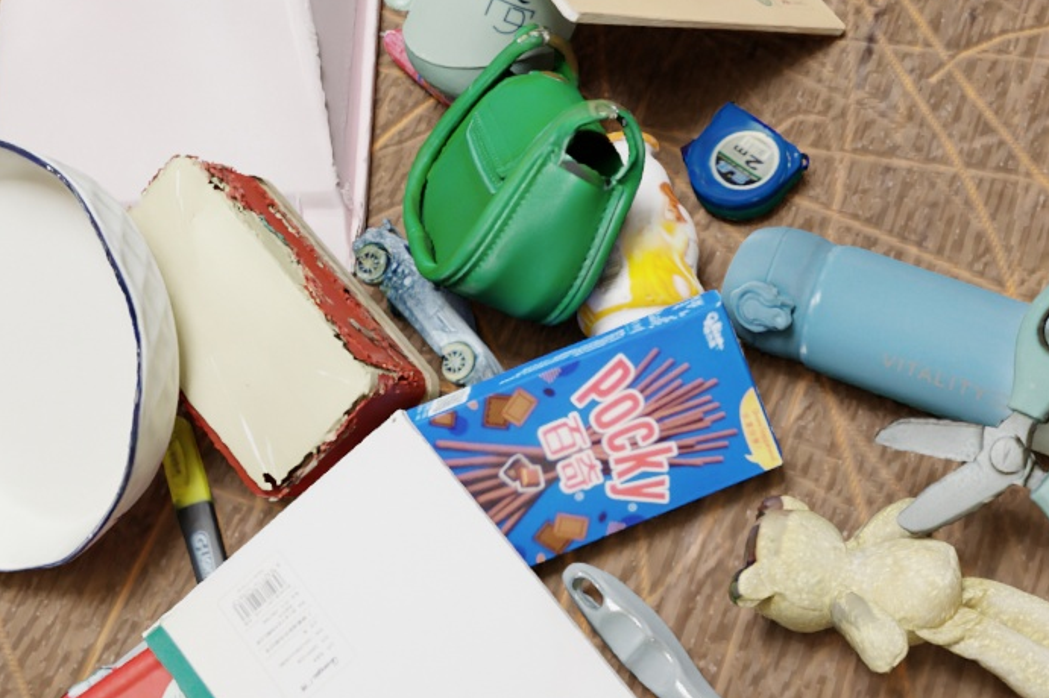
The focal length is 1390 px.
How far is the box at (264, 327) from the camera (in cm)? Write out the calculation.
Edges: (144, 189), (356, 443)
Physical size ≈ 15.9 cm
Apparent size = sqrt((356 - 144)^2 + (443 - 189)^2) = 331 px
Distance from the camera = focal length * physical size / apparent size = 1390 * 15.9 / 331 = 66.8 cm
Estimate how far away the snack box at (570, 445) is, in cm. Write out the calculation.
Edges: (454, 476), (745, 360)
Physical size ≈ 14.3 cm
Apparent size = sqrt((745 - 454)^2 + (476 - 360)^2) = 313 px
Distance from the camera = focal length * physical size / apparent size = 1390 * 14.3 / 313 = 63.5 cm
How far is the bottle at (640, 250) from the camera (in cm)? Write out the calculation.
Edges: (654, 140), (583, 334)
Physical size ≈ 10.1 cm
Apparent size = sqrt((654 - 583)^2 + (334 - 140)^2) = 207 px
Distance from the camera = focal length * physical size / apparent size = 1390 * 10.1 / 207 = 67.8 cm
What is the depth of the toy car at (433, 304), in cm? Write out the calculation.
Edges: (362, 233), (488, 379)
Physical size ≈ 9.5 cm
Apparent size = sqrt((488 - 362)^2 + (379 - 233)^2) = 193 px
Distance from the camera = focal length * physical size / apparent size = 1390 * 9.5 / 193 = 68.4 cm
